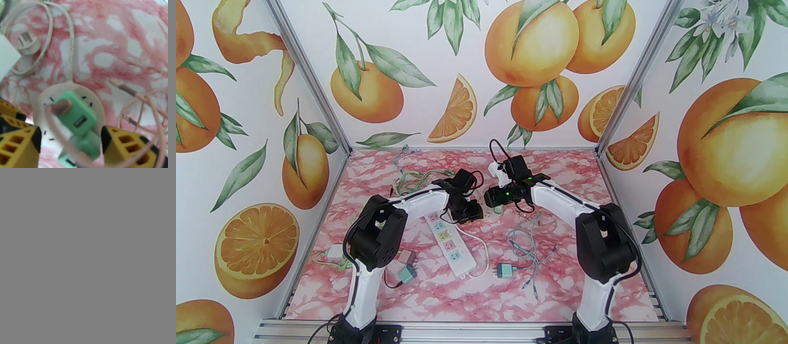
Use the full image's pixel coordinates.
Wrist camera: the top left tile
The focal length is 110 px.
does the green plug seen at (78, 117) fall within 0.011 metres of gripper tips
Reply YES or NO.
NO
